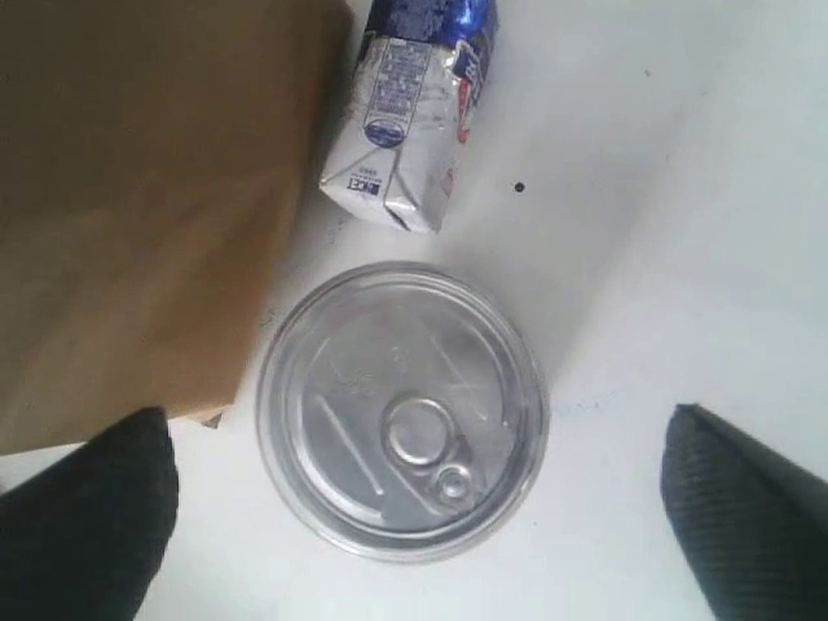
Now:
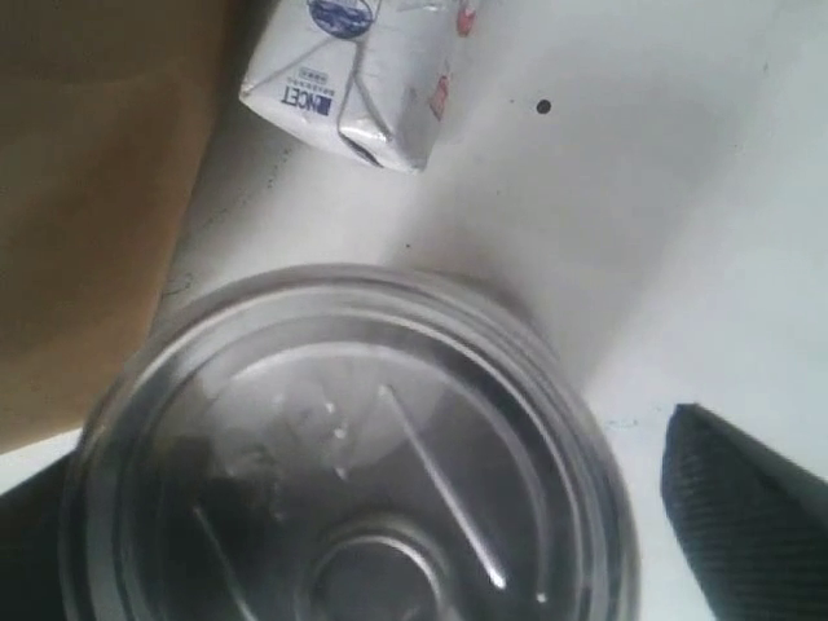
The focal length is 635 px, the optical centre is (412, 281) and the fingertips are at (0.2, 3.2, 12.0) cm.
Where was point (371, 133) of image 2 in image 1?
[406, 205]
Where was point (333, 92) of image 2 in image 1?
[380, 180]
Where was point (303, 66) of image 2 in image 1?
[361, 165]
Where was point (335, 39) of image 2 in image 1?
[381, 148]
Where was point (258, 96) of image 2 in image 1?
[331, 185]
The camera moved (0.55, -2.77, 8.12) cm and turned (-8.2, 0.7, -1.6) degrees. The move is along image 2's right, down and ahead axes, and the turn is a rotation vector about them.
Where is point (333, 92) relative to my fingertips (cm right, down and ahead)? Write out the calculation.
Same point in image 1: (380, 180)
Lens distortion: small
With the camera's turn undone = (380, 180) rotated by (8.2, -0.7, 1.6) degrees = (375, 83)
Disparity in x = 375 - 333 = 42 px
Pixels from centre = 375 - 412 = -37 px
Depth = (focal length * move right - pixels from centre * move ahead) / disparity = (635 * 0.55 - (-37) * 8.12) / 42 = (349.25 - (-300.44)) / 42 = 649.69 / 42 = 15.5 cm
Right of the camera = (x - centre x) * depth / focal length = (333 - 412) * 15.5 / 635 = -1.9 cm
Down from the camera = (y - centre y) * depth / focal length = (92 - 281) * 15.5 / 635 = -4.6 cm
From the fingertips = (right, down, depth) - fingertips = (-1.9, -4.6, 15.5) - (0.2, 3.2, 12.0) = (-2.1, -7.8, 3.5) cm
Between the fingers? no
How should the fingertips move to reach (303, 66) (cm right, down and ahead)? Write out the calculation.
Same point in image 1: (361, 165)
Lens distortion: small
With the camera's turn undone = (361, 165) rotated by (8.2, -0.7, 1.6) degrees = (356, 66)
Disparity in x = 356 - 303 = 53 px
Pixels from centre = 356 - 412 = -56 px
Depth = (focal length * move right - pixels from centre * move ahead) / disparity = (635 * 0.55 - (-56) * 8.12) / 53 = (349.25 - (-454.72)) / 53 = 803.97 / 53 = 15.2 cm
Right of the camera = (x - centre x) * depth / focal length = (303 - 412) * 15.2 / 635 = -2.6 cm
Down from the camera = (y - centre y) * depth / focal length = (66 - 281) * 15.2 / 635 = -5.1 cm
From the fingertips = (right, down, depth) - fingertips = (-2.6, -5.1, 15.2) - (0.2, 3.2, 12.0) = (-2.8, -8.3, 3.2) cm
Between the fingers? no
